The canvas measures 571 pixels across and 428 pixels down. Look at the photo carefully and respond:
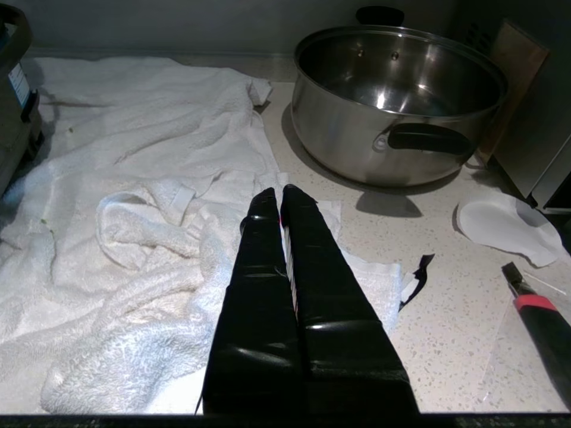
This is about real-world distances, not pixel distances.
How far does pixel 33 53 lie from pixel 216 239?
1.683 feet

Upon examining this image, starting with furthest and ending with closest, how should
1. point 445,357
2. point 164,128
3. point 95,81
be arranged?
point 95,81 → point 164,128 → point 445,357

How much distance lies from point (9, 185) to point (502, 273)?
0.512 metres

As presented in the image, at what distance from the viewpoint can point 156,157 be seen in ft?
1.475

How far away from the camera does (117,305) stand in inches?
11.77

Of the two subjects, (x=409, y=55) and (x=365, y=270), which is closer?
(x=365, y=270)

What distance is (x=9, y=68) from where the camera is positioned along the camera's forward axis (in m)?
0.337

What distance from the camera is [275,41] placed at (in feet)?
2.094

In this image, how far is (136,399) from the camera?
254mm

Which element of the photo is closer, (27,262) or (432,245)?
(27,262)

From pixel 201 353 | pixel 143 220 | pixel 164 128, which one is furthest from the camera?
pixel 164 128

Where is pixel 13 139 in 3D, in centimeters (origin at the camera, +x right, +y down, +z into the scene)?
(-27.7, -7.5, 36.8)

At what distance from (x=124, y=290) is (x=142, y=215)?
0.089 metres

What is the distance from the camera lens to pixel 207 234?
0.356m

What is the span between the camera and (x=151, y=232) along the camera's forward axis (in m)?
0.355

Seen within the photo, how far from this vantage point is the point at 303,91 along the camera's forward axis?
430 millimetres

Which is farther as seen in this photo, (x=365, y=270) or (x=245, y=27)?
(x=245, y=27)

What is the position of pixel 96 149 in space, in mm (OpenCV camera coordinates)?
(-227, -77, 443)

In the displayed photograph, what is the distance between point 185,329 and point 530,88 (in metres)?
0.426

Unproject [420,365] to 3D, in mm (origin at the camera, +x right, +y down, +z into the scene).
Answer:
(105, 120, 312)

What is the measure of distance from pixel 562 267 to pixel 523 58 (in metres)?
0.224

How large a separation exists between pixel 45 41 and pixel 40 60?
0.147 feet

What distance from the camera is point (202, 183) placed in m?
0.417
